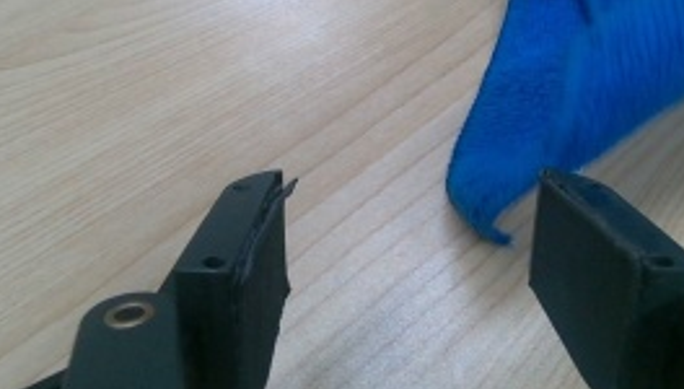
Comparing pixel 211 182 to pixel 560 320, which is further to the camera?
pixel 211 182

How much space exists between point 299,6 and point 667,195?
14.2 cm

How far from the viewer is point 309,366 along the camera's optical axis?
0.451 feet

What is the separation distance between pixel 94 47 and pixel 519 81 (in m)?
0.150

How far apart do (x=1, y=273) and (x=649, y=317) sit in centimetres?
15.6

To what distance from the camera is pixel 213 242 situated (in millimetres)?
78

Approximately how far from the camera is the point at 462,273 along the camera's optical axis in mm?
150

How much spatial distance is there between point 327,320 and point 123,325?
82 mm

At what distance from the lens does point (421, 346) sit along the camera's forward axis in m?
0.140

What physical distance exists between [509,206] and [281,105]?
0.079m

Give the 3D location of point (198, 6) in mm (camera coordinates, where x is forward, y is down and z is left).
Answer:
(215, -73, 55)

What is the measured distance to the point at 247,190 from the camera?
0.095m

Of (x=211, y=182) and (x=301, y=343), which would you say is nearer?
(x=301, y=343)

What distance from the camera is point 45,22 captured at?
0.213m

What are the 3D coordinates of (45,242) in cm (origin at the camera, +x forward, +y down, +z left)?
(15.9, 1.3, 8.4)

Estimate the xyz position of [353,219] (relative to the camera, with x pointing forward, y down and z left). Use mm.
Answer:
(160, 7, -3)

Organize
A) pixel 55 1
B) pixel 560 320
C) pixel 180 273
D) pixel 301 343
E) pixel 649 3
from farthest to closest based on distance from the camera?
pixel 55 1, pixel 649 3, pixel 301 343, pixel 560 320, pixel 180 273

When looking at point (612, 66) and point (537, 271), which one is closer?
point (537, 271)

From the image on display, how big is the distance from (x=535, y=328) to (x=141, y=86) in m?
0.146

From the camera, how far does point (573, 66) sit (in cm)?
16.4

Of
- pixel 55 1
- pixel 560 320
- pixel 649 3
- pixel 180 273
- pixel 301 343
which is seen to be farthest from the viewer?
pixel 55 1

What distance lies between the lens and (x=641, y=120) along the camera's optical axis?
0.515 ft

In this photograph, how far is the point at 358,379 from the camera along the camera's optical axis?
13.6 centimetres
